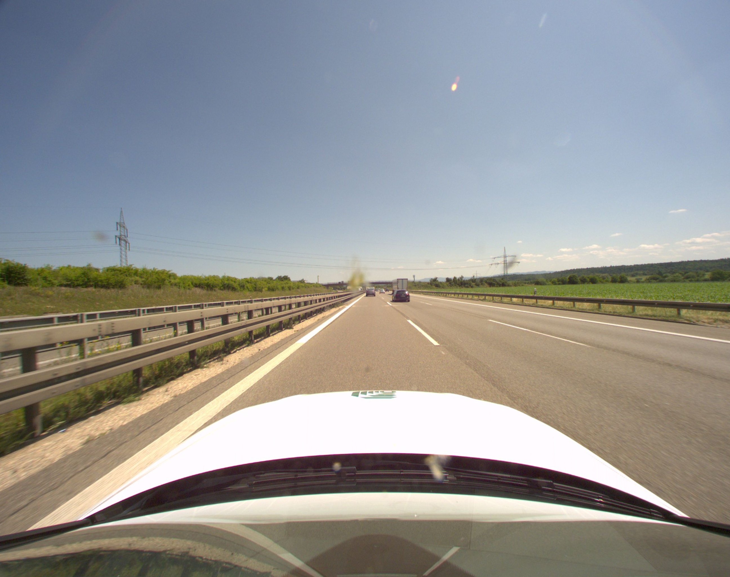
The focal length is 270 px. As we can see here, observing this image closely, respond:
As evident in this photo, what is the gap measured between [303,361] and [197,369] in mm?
2042

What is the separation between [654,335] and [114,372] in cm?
1251

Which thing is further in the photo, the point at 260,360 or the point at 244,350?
the point at 244,350

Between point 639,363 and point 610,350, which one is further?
point 610,350

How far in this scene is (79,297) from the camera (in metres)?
28.1

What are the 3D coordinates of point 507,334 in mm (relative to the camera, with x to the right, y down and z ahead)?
(4317, 1473, 8563)

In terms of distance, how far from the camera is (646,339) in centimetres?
745

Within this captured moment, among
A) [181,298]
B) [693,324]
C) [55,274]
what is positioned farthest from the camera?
[181,298]

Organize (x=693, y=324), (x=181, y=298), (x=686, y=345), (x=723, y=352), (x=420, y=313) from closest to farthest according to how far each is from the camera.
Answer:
(x=723, y=352) < (x=686, y=345) < (x=693, y=324) < (x=420, y=313) < (x=181, y=298)

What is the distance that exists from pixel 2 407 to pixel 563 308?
21.8m

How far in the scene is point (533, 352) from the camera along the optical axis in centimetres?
624

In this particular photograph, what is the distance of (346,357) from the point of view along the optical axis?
6100 mm

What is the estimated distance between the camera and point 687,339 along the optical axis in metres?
7.48

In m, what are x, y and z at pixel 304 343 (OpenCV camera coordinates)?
(-1.88, 1.58, 7.80)

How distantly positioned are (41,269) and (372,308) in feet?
113

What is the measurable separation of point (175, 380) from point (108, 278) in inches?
1562

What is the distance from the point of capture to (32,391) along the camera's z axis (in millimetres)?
2751

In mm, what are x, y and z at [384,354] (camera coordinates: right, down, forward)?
(333, 1523, 6245)

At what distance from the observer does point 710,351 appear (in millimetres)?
5957

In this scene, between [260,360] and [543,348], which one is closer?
[260,360]

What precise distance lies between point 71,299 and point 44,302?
2.44 meters

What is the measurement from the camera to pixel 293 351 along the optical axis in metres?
6.79

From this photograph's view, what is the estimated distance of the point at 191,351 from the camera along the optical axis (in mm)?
5470
